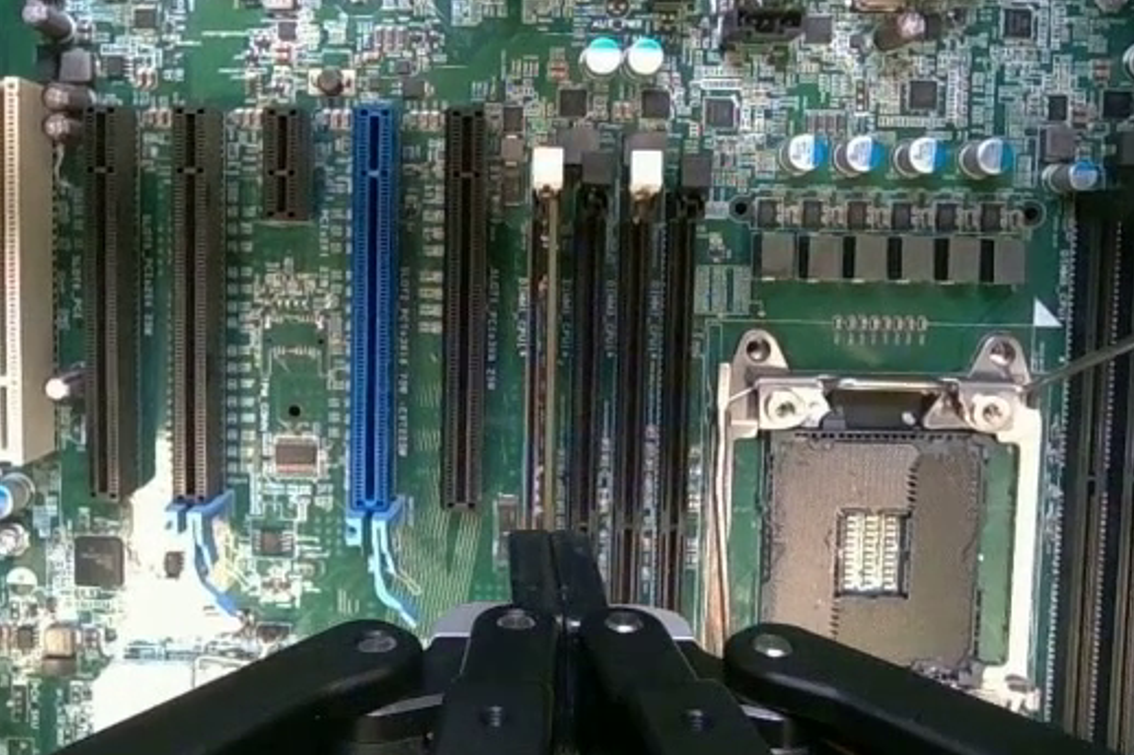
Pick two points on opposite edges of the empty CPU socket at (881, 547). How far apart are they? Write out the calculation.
Actual size ≈ 4.9 cm
Edges: (766, 542), (976, 552)
Apparent size = √((976 − 766)² + (552 − 542)²) = 210 px
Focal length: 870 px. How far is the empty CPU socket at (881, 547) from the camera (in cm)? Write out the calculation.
Distance = focal length × actual size ÷ apparent size = 870 × 4.9 ÷ 210 = 20.3 cm
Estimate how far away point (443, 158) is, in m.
0.199
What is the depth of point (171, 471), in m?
0.198
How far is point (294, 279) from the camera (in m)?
0.201
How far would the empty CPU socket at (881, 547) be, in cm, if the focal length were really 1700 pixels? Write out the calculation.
Distance = focal length × actual size ÷ apparent size = 1700 × 4.9 ÷ 210 = 39.7 cm
